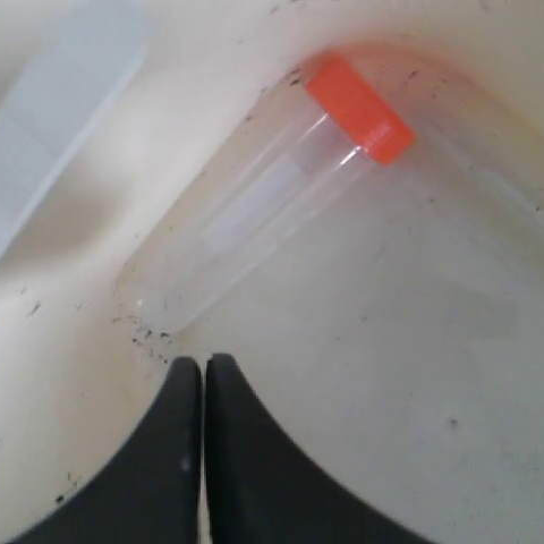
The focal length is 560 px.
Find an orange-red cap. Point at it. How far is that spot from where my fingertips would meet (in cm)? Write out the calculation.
Where the fingertips would meet: pixel (199, 395), depth ≈ 12.0 cm
Orange-red cap: pixel (354, 104), depth ≈ 17.1 cm
Forward = object depth - fingertip depth = 17.1 - 12.0 = 5.1 cm
Right of the fingertips ≈ 4.7 cm
Down from the fingertips ≈ -7.5 cm
Distance = √(forward² + right² + down²) = √(5.1² + 4.7² + (-7.5)²) = 10.2 cm
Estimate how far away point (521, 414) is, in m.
0.17
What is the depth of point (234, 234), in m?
0.19
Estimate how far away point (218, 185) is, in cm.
19.2
